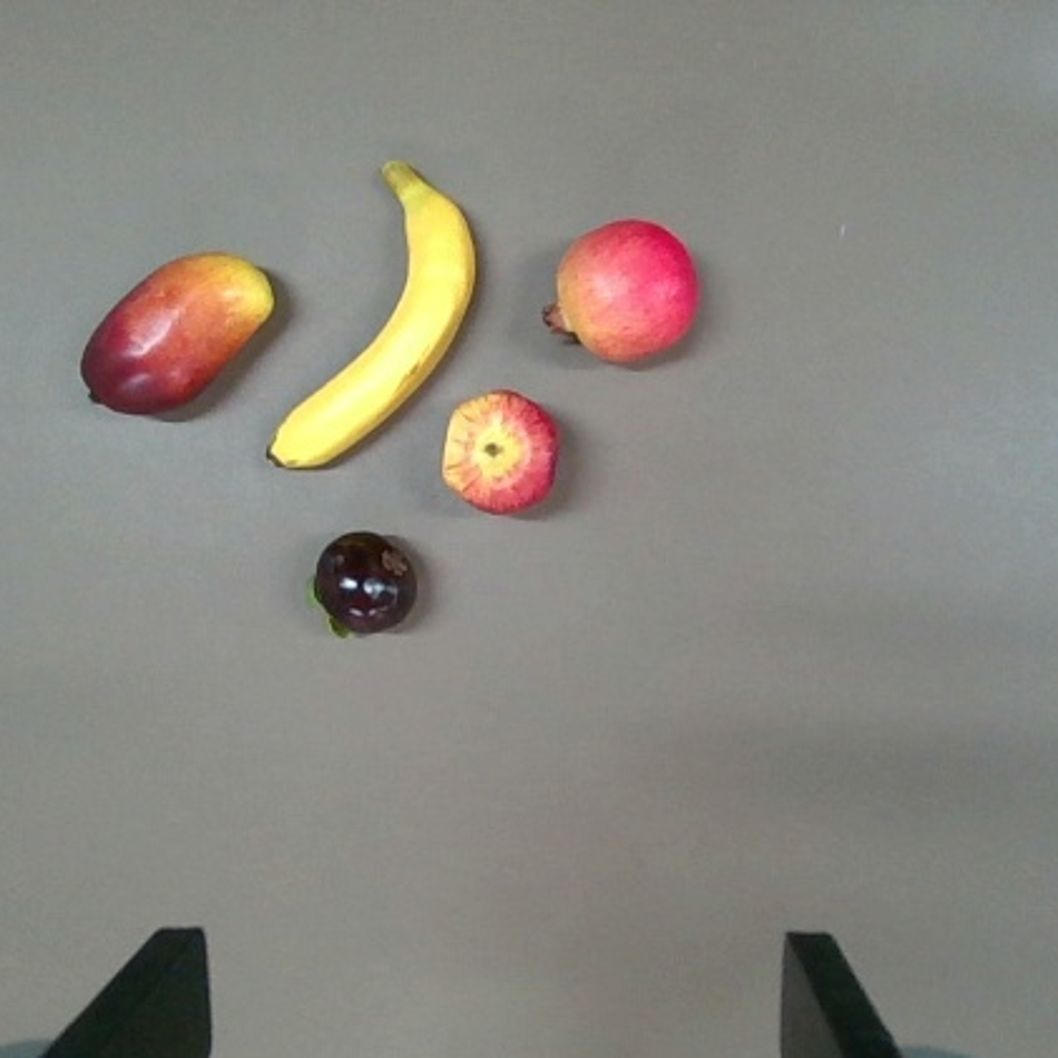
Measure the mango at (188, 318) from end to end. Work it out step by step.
True size ≈ 11.7 cm
Endpoints: (104, 403), (246, 261)
Apparent size = √((246 − 104)² + (403 − 261)²) = 201 px
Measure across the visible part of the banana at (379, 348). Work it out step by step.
True size ≈ 16.4 cm
Endpoints: (335, 458), (443, 195)
Apparent size = √((443 − 335)² + (458 − 195)²) = 284 px
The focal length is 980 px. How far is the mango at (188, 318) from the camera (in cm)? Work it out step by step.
Depth = focal length × true size / apparent size = 980 × 11.7 / 201 = 57.0 cm
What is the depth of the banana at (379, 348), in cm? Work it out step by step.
Depth = focal length × true size / apparent size = 980 × 16.4 / 284 = 56.6 cm
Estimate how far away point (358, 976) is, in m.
0.643
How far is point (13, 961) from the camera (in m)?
0.653
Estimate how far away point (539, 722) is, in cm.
61.8
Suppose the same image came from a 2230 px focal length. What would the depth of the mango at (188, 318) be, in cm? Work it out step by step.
Depth = focal length × true size / apparent size = 2230 × 11.7 / 201 = 129.8 cm
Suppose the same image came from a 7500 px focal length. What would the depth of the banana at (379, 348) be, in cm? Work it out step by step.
Depth = focal length × true size / apparent size = 7500 × 16.4 / 284 = 433.1 cm
